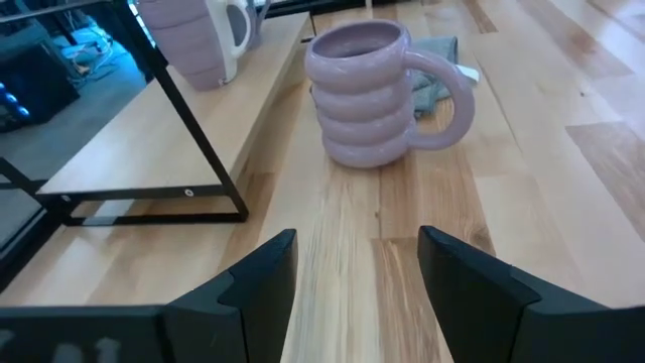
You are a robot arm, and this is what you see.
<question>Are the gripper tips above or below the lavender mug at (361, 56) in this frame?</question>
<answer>below</answer>
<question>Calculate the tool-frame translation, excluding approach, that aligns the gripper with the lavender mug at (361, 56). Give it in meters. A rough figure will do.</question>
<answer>0.01 m to the right, 0.06 m up</answer>
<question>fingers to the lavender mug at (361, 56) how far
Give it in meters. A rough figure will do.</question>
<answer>0.16 m</answer>
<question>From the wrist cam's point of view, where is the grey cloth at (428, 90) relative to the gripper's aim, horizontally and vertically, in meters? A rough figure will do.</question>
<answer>0.10 m to the right, 0.03 m up</answer>
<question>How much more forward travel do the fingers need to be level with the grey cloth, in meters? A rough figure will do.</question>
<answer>0.27 m</answer>
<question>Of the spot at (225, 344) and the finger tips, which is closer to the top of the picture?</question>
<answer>the finger tips</answer>
